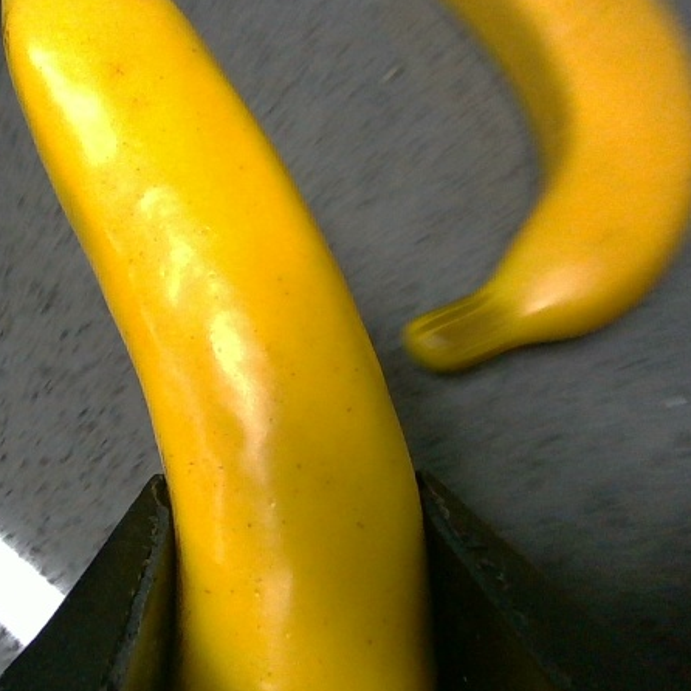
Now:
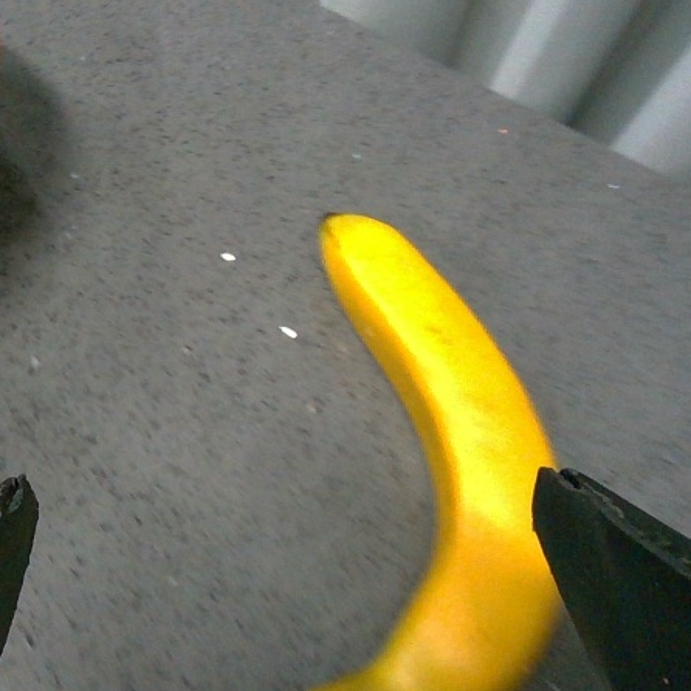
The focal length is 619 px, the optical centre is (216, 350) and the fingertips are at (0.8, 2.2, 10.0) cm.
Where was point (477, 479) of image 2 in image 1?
[599, 90]
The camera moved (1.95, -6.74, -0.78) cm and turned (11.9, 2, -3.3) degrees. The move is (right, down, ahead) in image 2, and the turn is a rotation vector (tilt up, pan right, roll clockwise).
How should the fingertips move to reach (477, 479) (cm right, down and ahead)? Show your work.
In image 1: (599, 90)
Lens distortion: small
With the camera's turn undone = (599, 90) rotated by (-11.9, -2, 3.3) degrees = (559, 254)
Parallax in y = 254 - 479 = -225 px
Pixels from centre = 254 - 350 = -96 px
Depth = (focal length · move down - pixels from centre · move ahead) / parallax = (619 · (-6.74) - (-96) · (-0.78)) / (-225) = (-4172.06 - 74.88) / (-225) = -4246.94 / (-225) = 18.9 cm
Right of the camera = (x - centre x) · depth / focal length = (477 - 216) · 18.9 / 619 = 8.0 cm
Down from the camera = (y - centre y) · depth / focal length = (479 - 350) · 18.9 / 619 = 3.9 cm
Offset = (right, down, depth) - fingertips = (8.0, 3.9, 18.9) - (0.8, 2.2, 10.0) = (7.2, 1.7, 8.9) cm
Would the fingertips close on that exact spot? no
